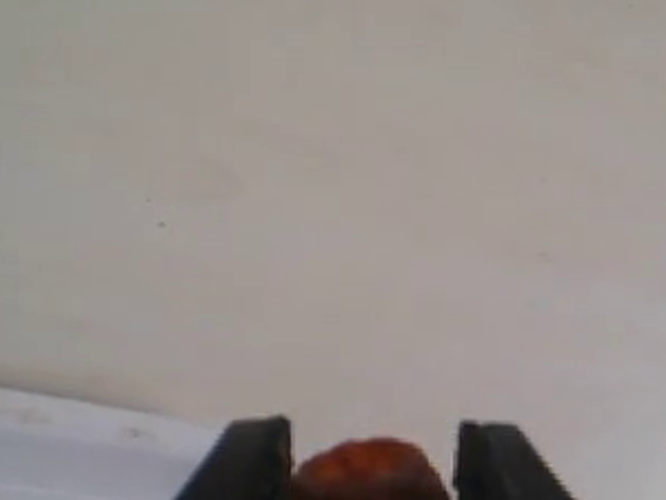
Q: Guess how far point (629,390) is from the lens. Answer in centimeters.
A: 27.3
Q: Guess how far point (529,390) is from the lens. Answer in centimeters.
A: 26.0
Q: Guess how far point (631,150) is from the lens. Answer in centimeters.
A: 28.7
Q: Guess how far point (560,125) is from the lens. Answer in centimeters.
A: 27.8
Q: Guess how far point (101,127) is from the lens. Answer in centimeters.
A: 22.7
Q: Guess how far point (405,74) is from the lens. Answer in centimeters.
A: 26.0
